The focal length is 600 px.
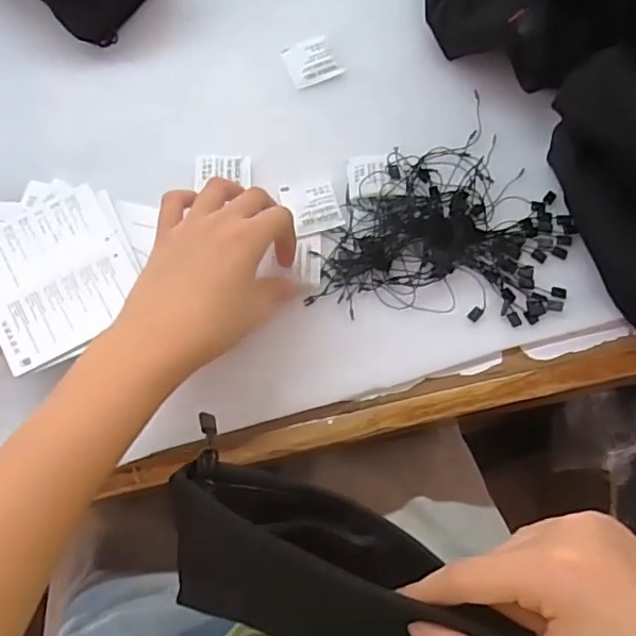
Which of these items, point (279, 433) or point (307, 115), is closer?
point (279, 433)

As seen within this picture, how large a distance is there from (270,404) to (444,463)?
0.174 meters

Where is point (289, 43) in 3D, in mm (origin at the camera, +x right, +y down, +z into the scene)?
(-22, -216, 469)

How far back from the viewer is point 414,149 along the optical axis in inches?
17.41

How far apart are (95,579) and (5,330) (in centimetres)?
19.1

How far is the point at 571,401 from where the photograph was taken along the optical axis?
631mm

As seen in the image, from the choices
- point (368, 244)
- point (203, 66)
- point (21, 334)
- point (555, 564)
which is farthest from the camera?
point (203, 66)

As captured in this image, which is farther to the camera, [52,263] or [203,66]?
[203,66]

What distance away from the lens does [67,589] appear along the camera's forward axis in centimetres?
45.1

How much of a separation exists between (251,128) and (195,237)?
0.149 metres

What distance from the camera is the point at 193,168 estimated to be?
432 mm

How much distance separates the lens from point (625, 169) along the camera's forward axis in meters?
0.381

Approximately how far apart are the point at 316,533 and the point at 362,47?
0.367 meters

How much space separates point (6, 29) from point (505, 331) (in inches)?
17.22

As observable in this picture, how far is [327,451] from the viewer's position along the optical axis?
0.500 m

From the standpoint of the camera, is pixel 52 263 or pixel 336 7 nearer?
pixel 52 263

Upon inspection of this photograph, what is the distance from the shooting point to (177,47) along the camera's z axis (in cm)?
46.5

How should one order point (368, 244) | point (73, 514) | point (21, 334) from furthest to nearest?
point (368, 244), point (21, 334), point (73, 514)

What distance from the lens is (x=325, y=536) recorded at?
0.950 feet

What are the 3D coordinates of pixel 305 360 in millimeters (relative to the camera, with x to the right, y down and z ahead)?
(-8, 28, 394)

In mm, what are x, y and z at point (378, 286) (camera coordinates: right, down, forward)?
(41, -22, 410)

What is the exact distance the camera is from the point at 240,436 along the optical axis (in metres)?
0.379

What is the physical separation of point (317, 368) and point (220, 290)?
10.2 centimetres
